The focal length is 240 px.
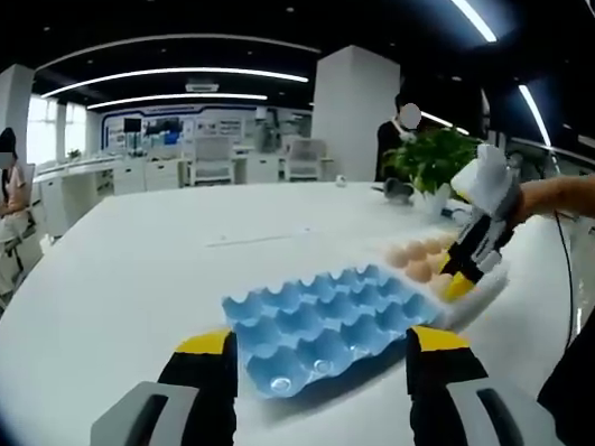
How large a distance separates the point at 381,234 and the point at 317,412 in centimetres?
47.3

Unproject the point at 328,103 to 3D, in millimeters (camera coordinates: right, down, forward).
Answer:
(467, -1886, 3409)

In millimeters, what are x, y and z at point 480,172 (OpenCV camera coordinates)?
(203, -58, 204)

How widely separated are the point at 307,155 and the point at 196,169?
1366mm

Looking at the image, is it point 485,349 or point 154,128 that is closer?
point 485,349

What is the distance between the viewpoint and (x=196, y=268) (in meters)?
0.38

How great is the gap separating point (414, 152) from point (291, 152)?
220.1 cm

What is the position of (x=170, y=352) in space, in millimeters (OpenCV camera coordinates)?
(-142, 140, 206)

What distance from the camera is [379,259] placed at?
1.219 feet

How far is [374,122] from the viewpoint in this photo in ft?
10.39

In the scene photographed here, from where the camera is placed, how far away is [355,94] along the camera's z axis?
2954 millimetres

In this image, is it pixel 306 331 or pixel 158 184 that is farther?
pixel 158 184

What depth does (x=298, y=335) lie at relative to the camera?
8.98 inches

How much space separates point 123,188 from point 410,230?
2.64 meters

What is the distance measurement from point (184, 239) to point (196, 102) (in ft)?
22.49

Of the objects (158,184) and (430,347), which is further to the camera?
(158,184)

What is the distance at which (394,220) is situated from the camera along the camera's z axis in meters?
0.69

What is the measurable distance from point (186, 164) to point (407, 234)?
244.7cm

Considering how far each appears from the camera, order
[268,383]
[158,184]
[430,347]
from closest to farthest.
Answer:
[430,347]
[268,383]
[158,184]

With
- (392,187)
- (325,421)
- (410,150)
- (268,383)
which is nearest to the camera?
(325,421)

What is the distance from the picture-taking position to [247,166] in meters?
2.65

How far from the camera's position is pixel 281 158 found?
2862mm

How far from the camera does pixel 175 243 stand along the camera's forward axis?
0.46 meters
